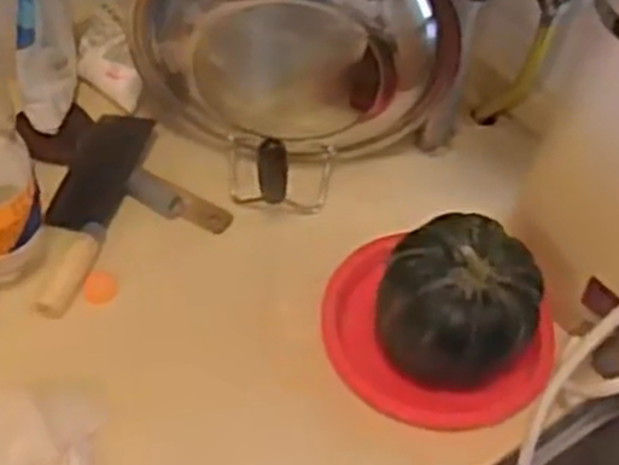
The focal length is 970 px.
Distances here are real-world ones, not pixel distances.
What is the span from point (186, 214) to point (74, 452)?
0.872ft

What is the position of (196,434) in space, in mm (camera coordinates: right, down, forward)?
(-102, 176, 861)

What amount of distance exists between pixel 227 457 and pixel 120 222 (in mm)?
240

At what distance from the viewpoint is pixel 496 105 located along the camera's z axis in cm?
102.6

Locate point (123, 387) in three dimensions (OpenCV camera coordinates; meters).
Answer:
(-0.166, 0.135, 0.853)

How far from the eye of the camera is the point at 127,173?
3.138ft

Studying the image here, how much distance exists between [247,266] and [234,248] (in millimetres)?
22

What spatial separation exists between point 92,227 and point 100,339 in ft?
0.383

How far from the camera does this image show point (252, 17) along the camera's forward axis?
2.970 feet

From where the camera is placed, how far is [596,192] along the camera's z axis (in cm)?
78.7

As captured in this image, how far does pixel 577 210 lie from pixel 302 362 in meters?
0.274

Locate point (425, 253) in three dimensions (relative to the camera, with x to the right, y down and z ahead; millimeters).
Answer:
(88, 15, 770)

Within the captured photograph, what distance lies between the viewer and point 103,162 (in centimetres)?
96.6

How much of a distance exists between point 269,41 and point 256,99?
0.246 ft

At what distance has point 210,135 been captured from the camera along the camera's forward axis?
955 millimetres

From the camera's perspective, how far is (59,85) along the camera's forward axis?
0.979 metres

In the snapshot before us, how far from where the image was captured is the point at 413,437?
2.843ft

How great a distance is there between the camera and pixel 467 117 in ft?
3.439
